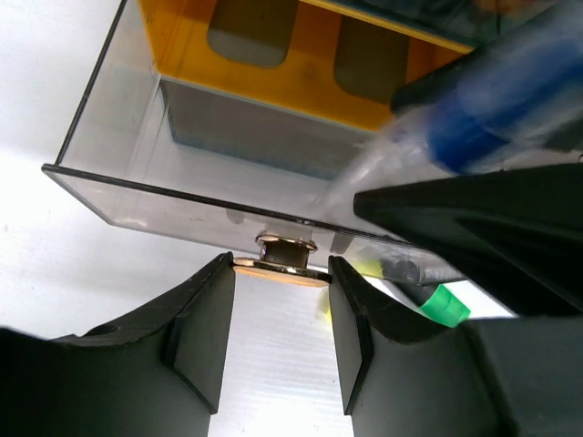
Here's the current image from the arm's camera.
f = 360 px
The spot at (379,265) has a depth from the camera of 0.15 meters.
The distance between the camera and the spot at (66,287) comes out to 0.23 meters.
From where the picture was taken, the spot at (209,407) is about 0.11 meters away.
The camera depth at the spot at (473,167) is 0.10 meters.
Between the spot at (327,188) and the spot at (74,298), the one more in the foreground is the spot at (74,298).
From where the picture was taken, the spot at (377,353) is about 0.06 meters away.
